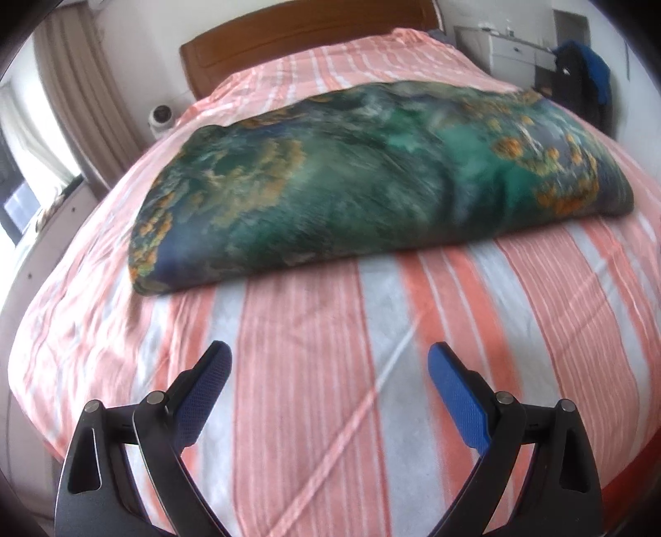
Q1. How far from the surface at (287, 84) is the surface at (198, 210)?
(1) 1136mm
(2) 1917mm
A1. 1

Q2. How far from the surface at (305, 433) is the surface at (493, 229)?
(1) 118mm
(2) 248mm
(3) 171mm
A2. 3

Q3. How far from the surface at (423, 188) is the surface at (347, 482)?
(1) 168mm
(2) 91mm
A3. 1

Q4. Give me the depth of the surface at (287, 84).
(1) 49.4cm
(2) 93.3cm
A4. 2

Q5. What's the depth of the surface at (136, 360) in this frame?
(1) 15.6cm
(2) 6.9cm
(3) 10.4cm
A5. 1

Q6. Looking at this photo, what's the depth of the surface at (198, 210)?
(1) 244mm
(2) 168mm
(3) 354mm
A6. 2

